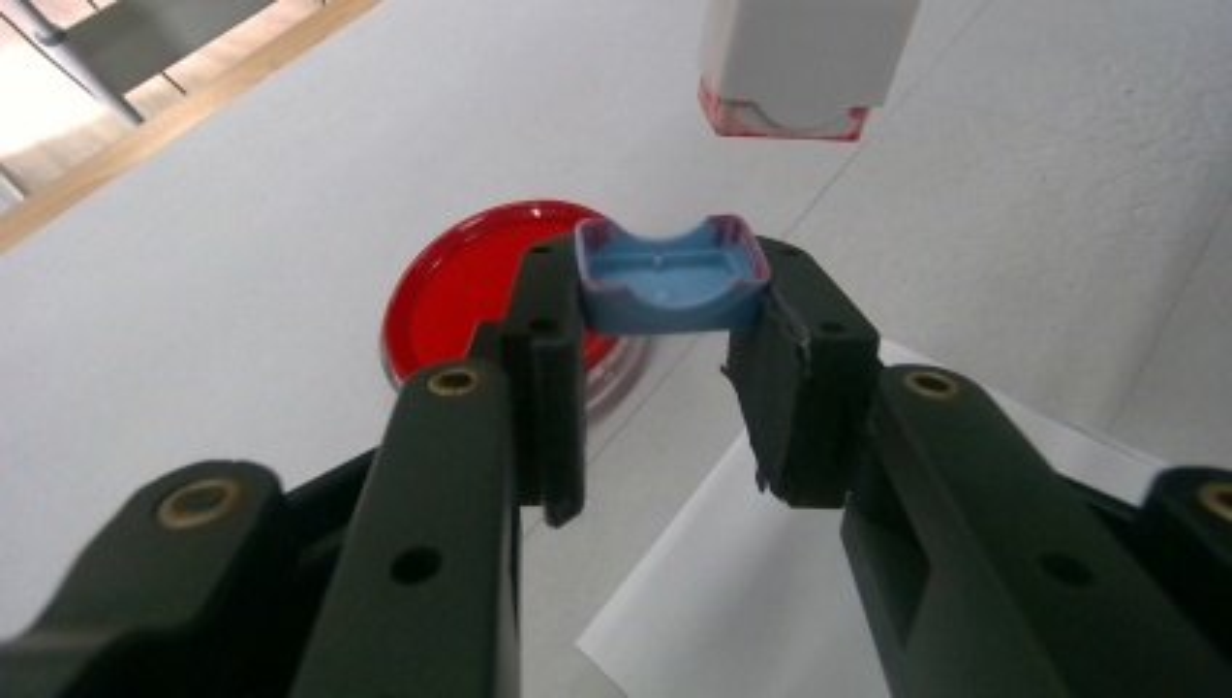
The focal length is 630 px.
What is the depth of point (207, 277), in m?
0.241
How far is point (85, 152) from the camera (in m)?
1.691
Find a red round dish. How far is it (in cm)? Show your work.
Position in the image: (475, 298)
Endpoints: (388, 358), (544, 202)
Size in the image = √((544 - 388)² + (358 - 202)²) = 221 px
True size ≈ 6.7 cm
Depth = focal length × true size / size in the image = 630 × 6.7 / 221 = 19.1 cm
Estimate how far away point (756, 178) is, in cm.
20.8
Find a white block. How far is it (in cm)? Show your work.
Position in the image: (806, 68)
Endpoints: (701, 71), (893, 71)
Size in the image = 893 - 701 = 192 px
True size ≈ 2.5 cm
Depth = focal length × true size / size in the image = 630 × 2.5 / 192 = 8.2 cm
